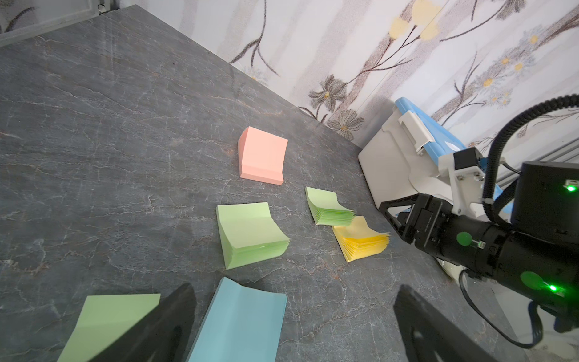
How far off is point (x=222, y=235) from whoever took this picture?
25.0 centimetres.
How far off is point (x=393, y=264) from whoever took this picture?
41.6 centimetres.
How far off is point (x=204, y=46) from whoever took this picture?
49.5 centimetres.
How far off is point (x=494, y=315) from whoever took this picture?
53.1 centimetres.
